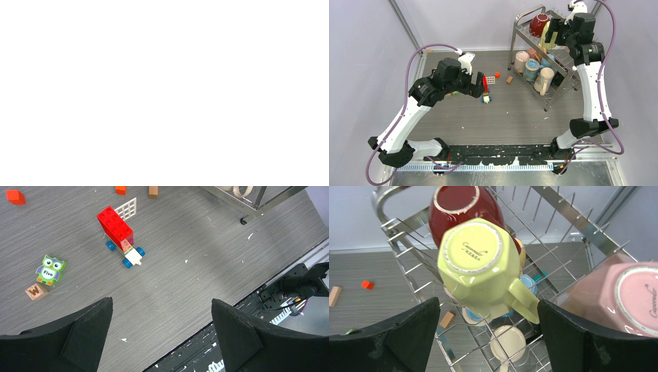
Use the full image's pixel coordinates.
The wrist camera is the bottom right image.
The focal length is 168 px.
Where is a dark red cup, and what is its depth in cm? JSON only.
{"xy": [461, 205], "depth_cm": 19.1}
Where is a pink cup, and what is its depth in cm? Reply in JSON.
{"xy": [623, 298], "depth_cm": 10.9}
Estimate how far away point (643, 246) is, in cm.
40.5
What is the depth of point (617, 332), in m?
0.074
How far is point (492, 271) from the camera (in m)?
0.121
